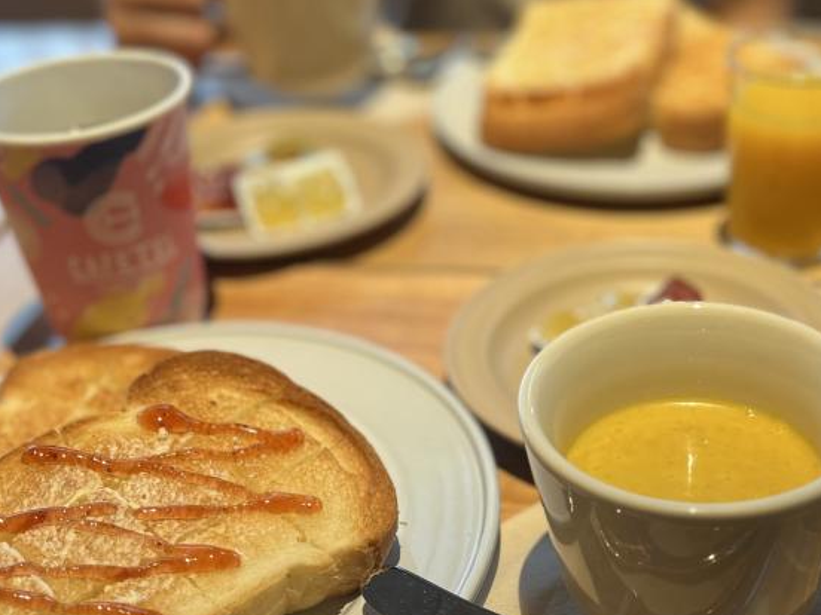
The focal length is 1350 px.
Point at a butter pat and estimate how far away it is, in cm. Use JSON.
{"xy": [296, 193], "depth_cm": 53.3}
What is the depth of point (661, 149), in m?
0.560
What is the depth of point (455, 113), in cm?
60.1
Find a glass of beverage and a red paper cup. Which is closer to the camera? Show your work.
Glass of beverage: at (794, 138), depth: about 47.8 cm
Red paper cup: at (97, 184), depth: about 42.7 cm
Comparison: 42.7 < 47.8
Answer: red paper cup
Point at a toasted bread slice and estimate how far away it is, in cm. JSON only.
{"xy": [577, 70], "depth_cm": 57.5}
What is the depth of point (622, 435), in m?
0.352
